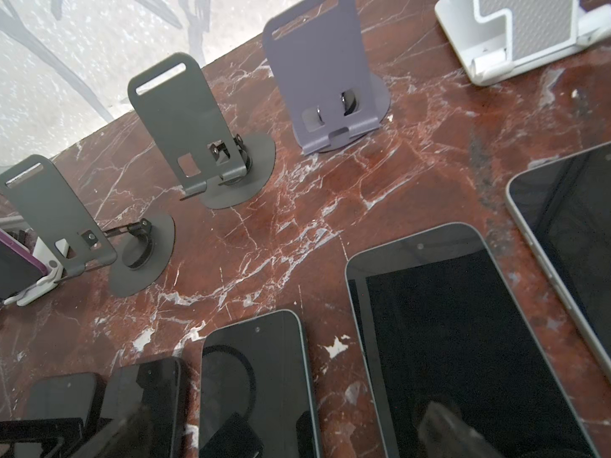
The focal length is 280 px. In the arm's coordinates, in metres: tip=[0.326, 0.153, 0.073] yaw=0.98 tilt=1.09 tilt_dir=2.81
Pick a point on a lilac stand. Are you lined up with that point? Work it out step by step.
Lilac stand: at (321, 74)
Spot straight below the gripper: (336, 426)
Offset right in the picture ≈ 0.029 m, after correcting for the viewing angle (in raw pixels, the point is left of the landing spot)
Offset up in the picture ≈ 0.185 m
Picture right, in the arm's axes = (cos(yaw), sin(yaw)) = (cos(0.98), sin(0.98)) = (0.557, 0.830)
Picture up, in the arm's axes = (-sin(yaw), cos(yaw)) = (-0.830, 0.557)
Move = offset right × picture right + offset up × picture up = 0.029 × (0.557, 0.830) + 0.185 × (-0.830, 0.557) = (-0.137, 0.127) m
Target = tip + move = (0.326, 0.153) + (-0.137, 0.127) = (0.189, 0.280) m
Length of the move = √((-0.137)² + 0.127²) = 0.187 m
Lined up (within 0.02 m)? 0.187 ≥ 0.02, so no
